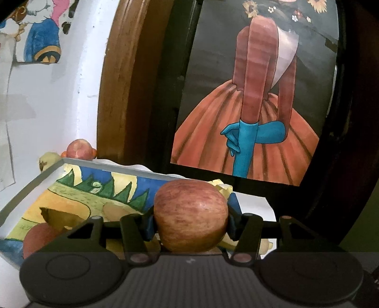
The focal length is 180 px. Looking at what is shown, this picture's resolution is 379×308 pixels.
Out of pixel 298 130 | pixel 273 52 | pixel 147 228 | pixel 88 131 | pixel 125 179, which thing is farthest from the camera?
pixel 298 130

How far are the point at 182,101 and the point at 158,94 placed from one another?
0.087 meters

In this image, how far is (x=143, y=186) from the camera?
0.328 meters

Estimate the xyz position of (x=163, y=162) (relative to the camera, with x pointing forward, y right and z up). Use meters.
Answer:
(0.667, -0.103, 0.006)

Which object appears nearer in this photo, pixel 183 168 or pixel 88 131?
pixel 88 131

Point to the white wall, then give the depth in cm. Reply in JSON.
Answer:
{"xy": [47, 106], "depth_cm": 25.6}

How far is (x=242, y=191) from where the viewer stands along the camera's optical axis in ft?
2.341

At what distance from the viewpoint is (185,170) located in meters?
0.682

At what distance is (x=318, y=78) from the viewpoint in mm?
503

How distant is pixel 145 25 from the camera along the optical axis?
30.6 centimetres

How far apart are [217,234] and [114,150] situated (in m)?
0.376

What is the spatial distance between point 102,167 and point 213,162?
430 millimetres

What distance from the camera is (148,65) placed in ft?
1.375

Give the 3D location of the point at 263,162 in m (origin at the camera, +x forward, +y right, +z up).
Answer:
(0.654, 0.289, 0.006)

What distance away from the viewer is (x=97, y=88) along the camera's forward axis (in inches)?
13.90

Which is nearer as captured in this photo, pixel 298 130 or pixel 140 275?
pixel 140 275

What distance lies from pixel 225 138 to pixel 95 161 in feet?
1.449

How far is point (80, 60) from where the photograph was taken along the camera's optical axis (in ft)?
1.014
